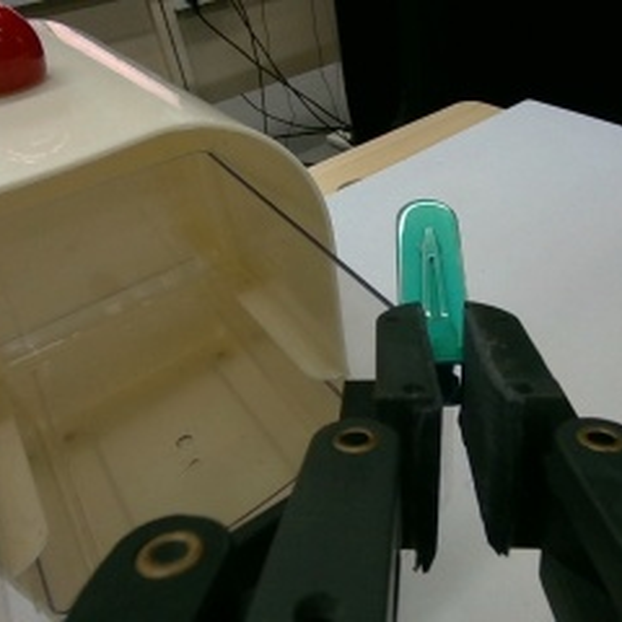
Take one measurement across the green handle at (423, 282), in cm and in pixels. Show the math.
Real span ~ 1.4 cm
Edge pixels: (400, 282), (462, 282)
Apparent span = 462 - 400 = 62 px
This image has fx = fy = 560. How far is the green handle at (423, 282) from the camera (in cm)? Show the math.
Depth = focal length * real span / apparent span = 560 * 1.4 / 62 = 12.6 cm
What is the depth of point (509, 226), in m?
0.461
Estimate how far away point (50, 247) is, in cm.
26.4
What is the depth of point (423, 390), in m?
0.080
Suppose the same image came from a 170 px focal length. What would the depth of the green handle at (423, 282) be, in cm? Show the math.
Depth = focal length * real span / apparent span = 170 * 1.4 / 62 = 3.8 cm
